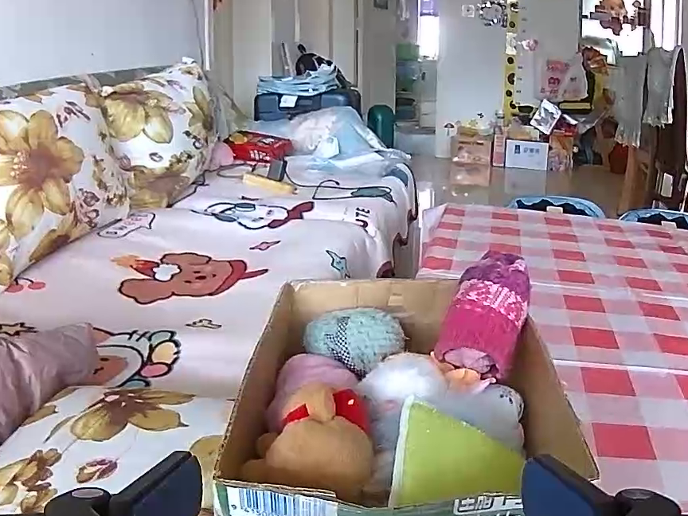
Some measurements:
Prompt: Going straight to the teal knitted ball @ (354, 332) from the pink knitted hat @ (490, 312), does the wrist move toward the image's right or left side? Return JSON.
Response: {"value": "left"}

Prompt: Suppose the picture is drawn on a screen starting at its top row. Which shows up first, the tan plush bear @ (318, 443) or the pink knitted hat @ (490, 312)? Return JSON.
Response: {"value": "the pink knitted hat"}

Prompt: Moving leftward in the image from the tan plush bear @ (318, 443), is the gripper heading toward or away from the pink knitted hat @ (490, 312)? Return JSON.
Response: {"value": "away from"}

